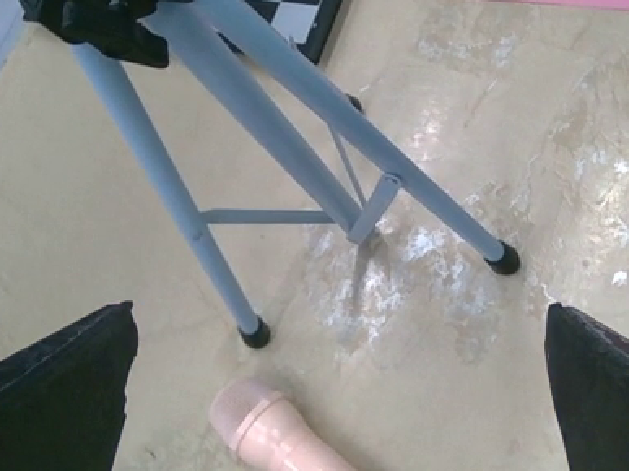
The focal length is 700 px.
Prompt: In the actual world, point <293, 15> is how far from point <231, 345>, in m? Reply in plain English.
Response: The direct distance between point <293, 15> and point <231, 345> works out to 0.266m.

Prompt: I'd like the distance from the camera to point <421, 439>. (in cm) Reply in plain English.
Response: The depth of point <421, 439> is 44.5cm.

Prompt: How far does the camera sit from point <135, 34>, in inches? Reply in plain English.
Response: Point <135, 34> is at a depth of 9.0in.

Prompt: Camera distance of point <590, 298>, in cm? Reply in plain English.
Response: Point <590, 298> is at a depth of 43.4cm.

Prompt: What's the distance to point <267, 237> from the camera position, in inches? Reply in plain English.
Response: From the lens, point <267, 237> is about 20.9in away.

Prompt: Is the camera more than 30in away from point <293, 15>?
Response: no

